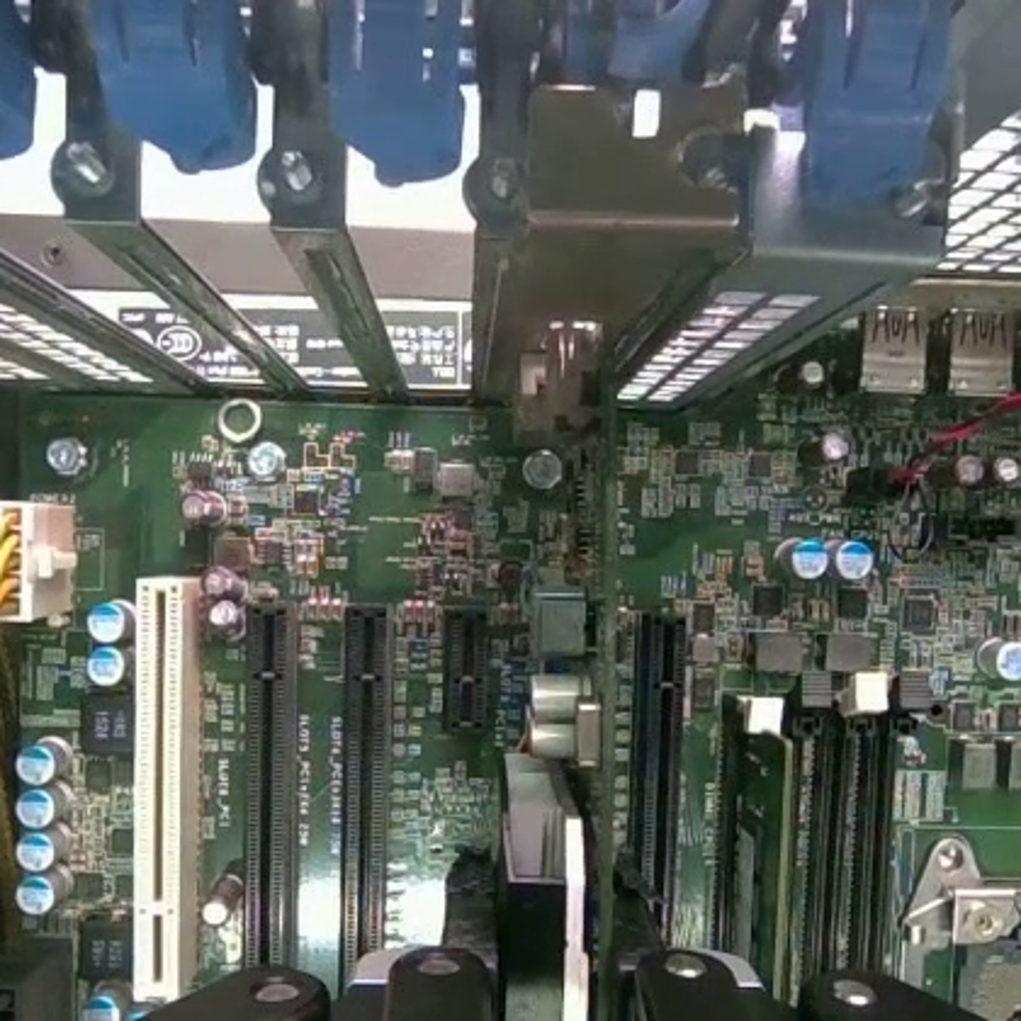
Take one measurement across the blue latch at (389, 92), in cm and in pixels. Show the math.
True size ≈ 1.1 cm
Edge pixels: (333, 94), (461, 91)
Size in the image = √((461 - 333)² + (94 - 91)²) = 128 px
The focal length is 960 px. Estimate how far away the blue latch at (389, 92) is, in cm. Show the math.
Distance from the camera = focal length × true size / size in the image = 960 × 1.1 / 128 = 8.2 cm
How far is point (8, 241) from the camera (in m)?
0.105
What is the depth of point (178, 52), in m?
0.079
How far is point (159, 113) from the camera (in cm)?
8.3
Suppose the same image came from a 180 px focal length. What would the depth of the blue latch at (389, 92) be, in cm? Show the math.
Distance from the camera = focal length × true size / size in the image = 180 × 1.1 / 128 = 1.5 cm
